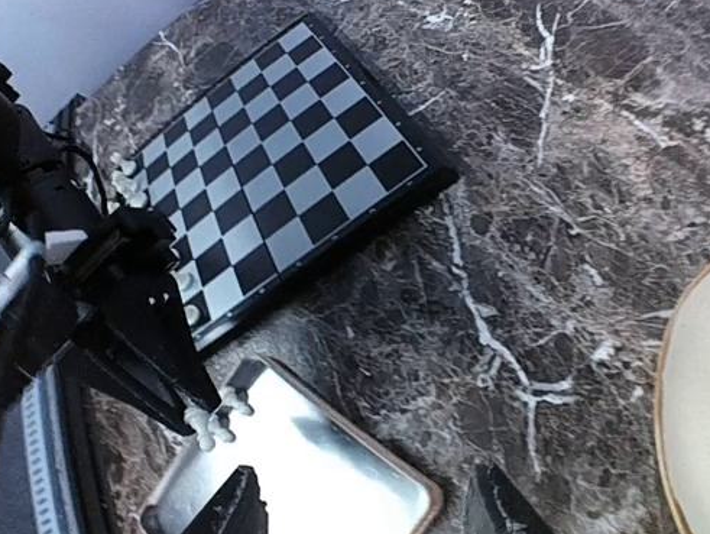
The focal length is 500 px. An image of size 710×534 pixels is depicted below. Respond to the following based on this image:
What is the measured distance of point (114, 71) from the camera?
71.7 centimetres

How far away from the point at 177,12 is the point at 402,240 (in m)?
0.62

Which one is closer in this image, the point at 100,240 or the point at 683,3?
the point at 100,240

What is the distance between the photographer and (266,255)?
361 millimetres

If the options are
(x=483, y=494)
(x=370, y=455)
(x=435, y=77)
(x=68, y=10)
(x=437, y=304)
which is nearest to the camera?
(x=483, y=494)

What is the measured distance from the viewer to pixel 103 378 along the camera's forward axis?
0.21 meters

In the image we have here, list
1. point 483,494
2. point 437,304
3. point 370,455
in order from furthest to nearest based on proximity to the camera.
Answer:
point 437,304 → point 370,455 → point 483,494

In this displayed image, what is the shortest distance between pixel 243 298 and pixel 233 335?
0.03 metres

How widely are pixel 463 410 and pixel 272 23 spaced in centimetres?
47.2

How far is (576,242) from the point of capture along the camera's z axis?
0.28m

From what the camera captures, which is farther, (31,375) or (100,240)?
(100,240)

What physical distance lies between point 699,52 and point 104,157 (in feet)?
2.14

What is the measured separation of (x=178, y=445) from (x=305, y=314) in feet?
0.47

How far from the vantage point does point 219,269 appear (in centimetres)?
37.6

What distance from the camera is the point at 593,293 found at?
26.5 cm

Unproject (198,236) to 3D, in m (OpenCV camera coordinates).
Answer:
(-0.131, -0.025, 0.403)

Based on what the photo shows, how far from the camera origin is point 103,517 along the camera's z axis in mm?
352

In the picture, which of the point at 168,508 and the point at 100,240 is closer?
the point at 100,240

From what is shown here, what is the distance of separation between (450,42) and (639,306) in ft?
0.89

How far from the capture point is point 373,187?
343 millimetres

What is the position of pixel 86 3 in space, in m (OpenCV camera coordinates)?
(-0.417, -0.397, 0.609)

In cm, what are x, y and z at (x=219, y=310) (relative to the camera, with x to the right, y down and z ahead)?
(-10.1, 3.3, 36.1)

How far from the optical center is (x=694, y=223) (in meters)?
0.25
